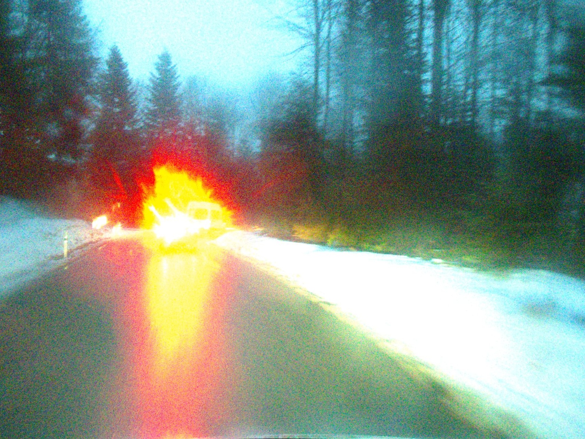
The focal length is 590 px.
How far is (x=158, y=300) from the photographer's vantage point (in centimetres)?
1061

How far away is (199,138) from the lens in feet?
240

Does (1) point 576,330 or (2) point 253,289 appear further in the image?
(2) point 253,289

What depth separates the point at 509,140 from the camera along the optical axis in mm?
31344

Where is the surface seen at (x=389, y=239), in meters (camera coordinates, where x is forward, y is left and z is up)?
(20.13, -3.30, -0.65)

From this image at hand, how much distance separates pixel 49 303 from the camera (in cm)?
1042

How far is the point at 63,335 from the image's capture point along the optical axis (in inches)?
302

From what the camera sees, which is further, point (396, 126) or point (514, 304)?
point (396, 126)

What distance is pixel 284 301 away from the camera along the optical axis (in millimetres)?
10800

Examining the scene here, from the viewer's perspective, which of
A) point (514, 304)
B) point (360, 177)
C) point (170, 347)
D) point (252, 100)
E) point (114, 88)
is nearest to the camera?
point (170, 347)

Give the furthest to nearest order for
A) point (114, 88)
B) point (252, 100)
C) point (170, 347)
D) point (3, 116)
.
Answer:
point (114, 88) > point (252, 100) > point (3, 116) > point (170, 347)

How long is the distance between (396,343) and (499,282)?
20.1ft

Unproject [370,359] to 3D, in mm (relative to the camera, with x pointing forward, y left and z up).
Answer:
(6470, -854, -1458)

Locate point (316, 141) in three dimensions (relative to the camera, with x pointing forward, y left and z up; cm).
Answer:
(3416, -138, 428)

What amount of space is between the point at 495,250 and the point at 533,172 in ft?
5.88

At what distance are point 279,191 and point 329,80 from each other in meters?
13.5

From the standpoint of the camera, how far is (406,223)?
20.3 meters

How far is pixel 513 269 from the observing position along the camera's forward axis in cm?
1333

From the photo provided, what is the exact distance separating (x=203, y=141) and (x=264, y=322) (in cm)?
6670

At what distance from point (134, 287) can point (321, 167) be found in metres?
23.0

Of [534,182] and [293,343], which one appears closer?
[293,343]

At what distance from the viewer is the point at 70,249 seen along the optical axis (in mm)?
23006

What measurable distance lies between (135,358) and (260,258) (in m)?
14.5
